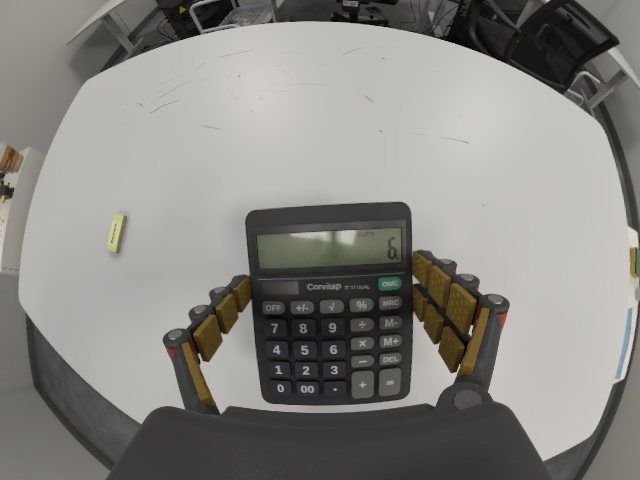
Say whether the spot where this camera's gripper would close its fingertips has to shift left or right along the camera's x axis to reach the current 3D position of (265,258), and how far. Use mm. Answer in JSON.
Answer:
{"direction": "left", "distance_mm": 46}

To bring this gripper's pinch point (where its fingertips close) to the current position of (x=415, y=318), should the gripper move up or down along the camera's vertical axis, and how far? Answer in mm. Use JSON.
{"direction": "down", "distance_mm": 50}

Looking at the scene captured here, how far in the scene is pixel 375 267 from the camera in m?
0.162

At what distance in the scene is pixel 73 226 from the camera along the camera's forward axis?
0.963 ft

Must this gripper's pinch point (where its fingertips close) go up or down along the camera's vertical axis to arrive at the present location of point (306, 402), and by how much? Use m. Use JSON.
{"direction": "down", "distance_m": 0.093}

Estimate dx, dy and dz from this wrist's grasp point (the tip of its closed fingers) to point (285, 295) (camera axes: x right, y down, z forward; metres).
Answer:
(-0.032, 0.006, 0.001)

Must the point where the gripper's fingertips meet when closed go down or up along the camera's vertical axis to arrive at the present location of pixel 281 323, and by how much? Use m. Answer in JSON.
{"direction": "down", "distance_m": 0.026}

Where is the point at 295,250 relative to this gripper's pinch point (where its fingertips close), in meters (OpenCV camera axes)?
(-0.025, -0.026, 0.000)

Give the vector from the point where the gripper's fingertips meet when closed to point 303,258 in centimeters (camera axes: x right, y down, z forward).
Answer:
(-1.9, -2.0, 0.0)

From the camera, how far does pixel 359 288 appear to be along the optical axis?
16.3 cm

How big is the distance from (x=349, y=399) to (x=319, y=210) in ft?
0.472

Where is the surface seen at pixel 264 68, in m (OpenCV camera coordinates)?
(-0.087, -0.270, 0.307)

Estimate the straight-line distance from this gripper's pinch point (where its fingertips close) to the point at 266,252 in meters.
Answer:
0.052

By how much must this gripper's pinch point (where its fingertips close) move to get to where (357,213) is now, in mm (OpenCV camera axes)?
(17, -51, -5)

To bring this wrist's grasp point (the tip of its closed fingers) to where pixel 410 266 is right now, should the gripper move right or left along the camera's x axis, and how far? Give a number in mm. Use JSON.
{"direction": "right", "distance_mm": 56}

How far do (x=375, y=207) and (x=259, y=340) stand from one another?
0.417 ft

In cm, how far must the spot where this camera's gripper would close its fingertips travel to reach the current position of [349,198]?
12.5

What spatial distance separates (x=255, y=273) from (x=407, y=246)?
10.9cm

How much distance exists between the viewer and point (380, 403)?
21.8 cm

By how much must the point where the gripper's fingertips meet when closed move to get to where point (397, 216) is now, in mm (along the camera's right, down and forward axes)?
(45, -49, -6)
